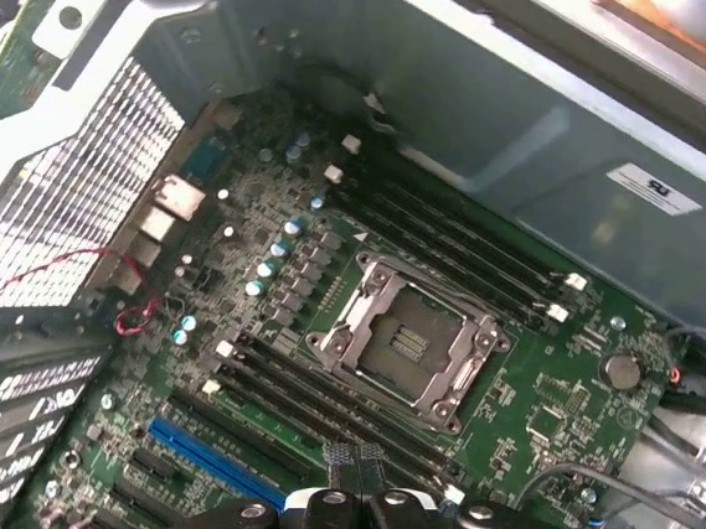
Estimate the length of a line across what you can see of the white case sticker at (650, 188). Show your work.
True size: about 3.2 cm
Edges: (616, 167), (689, 212)
Size in the image = sqrt((689 - 616)^2 + (212 - 167)^2) = 86 px
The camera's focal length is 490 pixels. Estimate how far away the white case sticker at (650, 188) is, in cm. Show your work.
Distance = focal length * true size / size in the image = 490 * 3.2 / 86 = 18.2 cm
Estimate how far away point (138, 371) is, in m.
0.286
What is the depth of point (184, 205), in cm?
26.2
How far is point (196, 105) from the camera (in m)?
0.254
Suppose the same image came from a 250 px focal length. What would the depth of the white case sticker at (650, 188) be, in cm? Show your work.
Distance = focal length * true size / size in the image = 250 * 3.2 / 86 = 9.3 cm
